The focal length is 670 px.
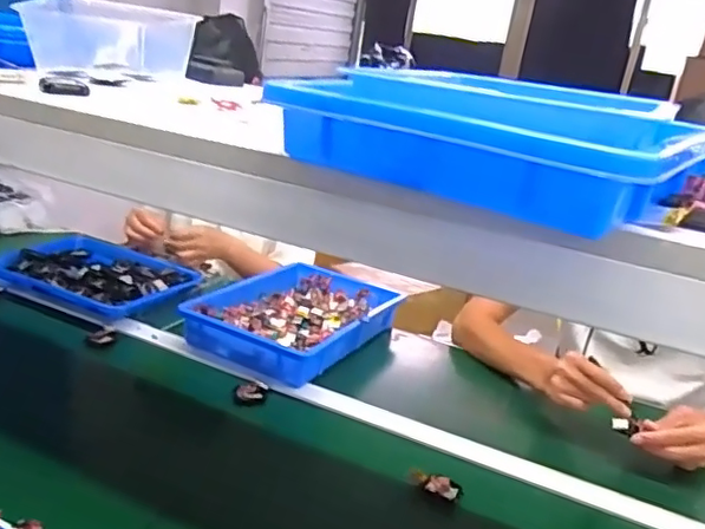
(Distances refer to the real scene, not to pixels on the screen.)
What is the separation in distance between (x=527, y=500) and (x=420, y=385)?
316 mm

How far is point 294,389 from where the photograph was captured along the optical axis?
93.4cm

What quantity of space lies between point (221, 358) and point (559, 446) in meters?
0.51

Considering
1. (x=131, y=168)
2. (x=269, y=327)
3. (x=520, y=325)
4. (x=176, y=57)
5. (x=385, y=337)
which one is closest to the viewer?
(x=131, y=168)

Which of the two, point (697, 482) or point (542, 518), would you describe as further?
point (697, 482)

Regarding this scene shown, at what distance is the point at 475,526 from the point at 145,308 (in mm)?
610

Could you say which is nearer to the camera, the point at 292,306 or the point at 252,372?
the point at 252,372

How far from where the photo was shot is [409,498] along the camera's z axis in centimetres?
80.3

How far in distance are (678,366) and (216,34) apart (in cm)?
98.1

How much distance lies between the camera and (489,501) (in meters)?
0.80

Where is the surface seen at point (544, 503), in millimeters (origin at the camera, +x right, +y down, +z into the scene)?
(228, 284, 795)

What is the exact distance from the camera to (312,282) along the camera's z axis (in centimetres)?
124.4

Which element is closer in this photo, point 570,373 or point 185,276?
point 570,373

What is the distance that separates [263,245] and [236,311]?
33.1cm

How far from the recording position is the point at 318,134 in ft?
1.23

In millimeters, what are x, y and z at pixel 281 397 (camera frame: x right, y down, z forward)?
(-96, 179, 889)

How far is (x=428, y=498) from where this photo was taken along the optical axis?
80.6cm

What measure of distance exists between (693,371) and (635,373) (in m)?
0.08

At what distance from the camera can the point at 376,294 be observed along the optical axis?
1.22m

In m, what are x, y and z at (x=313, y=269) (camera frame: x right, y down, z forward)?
(-0.075, 0.010, 1.259)

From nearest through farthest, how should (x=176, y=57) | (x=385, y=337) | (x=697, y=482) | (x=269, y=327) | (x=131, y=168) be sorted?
1. (x=131, y=168)
2. (x=176, y=57)
3. (x=697, y=482)
4. (x=269, y=327)
5. (x=385, y=337)

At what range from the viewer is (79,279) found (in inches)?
43.49

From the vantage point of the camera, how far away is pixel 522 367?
40.22 inches
